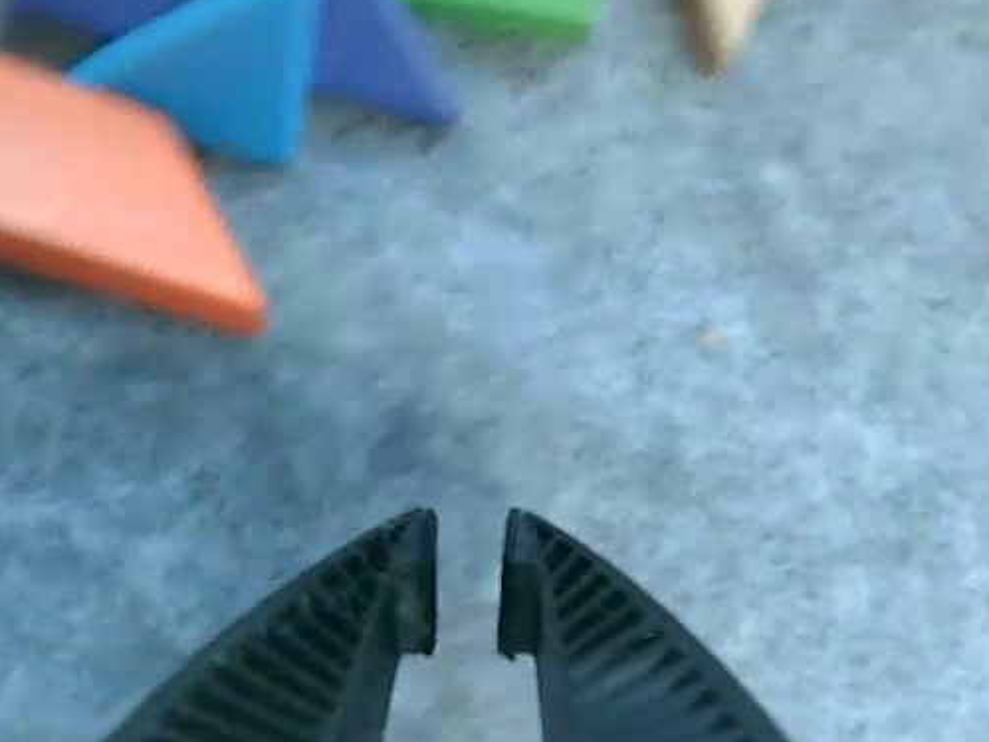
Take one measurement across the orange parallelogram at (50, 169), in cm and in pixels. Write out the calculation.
Physical size ≈ 2.5 cm
Endpoints: (19, 266), (77, 89)
Size in the image = √((77 - 19)² + (266 - 89)²) = 186 px
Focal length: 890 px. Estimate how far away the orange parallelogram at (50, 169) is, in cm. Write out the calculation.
Distance from the camera = focal length · physical size / size in the image = 890 · 2.5 / 186 = 12.0 cm
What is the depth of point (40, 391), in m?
0.122
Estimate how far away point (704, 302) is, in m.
0.143
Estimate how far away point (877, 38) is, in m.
0.153
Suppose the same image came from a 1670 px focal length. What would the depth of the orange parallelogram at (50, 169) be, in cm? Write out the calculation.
Distance from the camera = focal length · physical size / size in the image = 1670 · 2.5 / 186 = 22.4 cm
